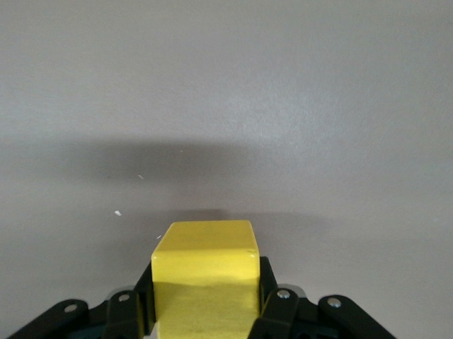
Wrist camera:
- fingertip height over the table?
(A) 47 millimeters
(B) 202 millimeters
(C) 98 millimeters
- A
